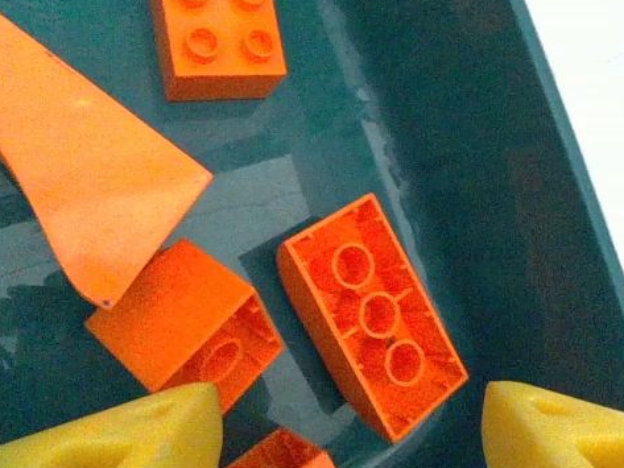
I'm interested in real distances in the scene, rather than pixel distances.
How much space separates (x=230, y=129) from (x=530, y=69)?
8.8cm

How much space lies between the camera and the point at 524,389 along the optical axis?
0.274ft

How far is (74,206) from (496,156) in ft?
0.364

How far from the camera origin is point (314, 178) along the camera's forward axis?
0.559ft

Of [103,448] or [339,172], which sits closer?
[103,448]

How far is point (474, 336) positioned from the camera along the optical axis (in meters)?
0.175

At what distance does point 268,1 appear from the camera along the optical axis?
0.491ft

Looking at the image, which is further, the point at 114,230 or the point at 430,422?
the point at 430,422

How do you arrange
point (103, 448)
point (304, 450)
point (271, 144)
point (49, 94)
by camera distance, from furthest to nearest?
point (271, 144)
point (304, 450)
point (49, 94)
point (103, 448)

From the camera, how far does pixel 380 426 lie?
14.4 centimetres

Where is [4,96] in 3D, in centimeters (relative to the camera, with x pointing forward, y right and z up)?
(10.8, -6.3, 2.8)

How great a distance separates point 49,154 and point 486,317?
0.134 m

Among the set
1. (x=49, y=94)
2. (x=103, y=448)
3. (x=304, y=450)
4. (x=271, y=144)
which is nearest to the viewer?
(x=103, y=448)

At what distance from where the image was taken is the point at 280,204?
6.51 inches

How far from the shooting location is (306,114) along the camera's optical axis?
0.171 metres

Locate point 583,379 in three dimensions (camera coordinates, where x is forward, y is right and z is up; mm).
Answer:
(144, 78, -42)

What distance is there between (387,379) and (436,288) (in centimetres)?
4.5

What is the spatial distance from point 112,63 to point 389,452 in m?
0.144

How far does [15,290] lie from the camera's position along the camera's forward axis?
133mm

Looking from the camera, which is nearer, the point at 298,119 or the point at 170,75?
the point at 170,75

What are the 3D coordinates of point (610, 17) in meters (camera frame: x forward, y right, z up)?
(0.250, 0.153, 0.111)

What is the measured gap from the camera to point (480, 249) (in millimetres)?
163

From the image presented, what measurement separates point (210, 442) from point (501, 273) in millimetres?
106
